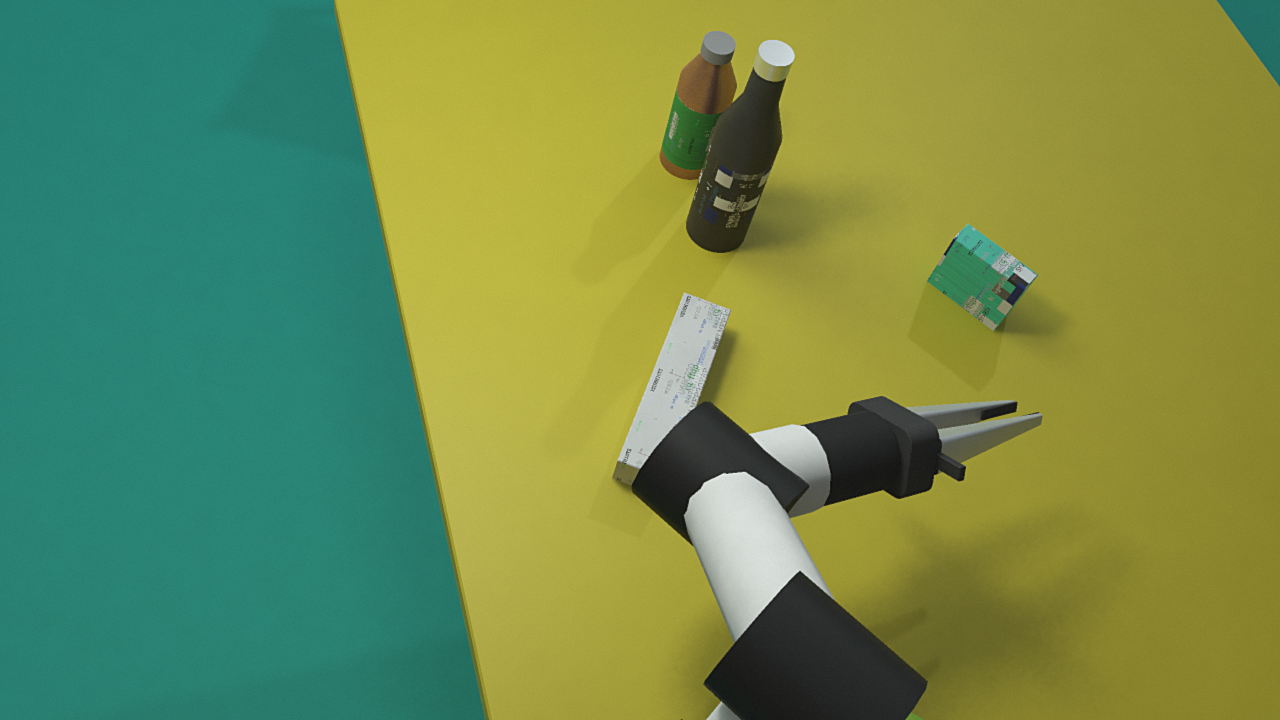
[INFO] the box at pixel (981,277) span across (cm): 8.1
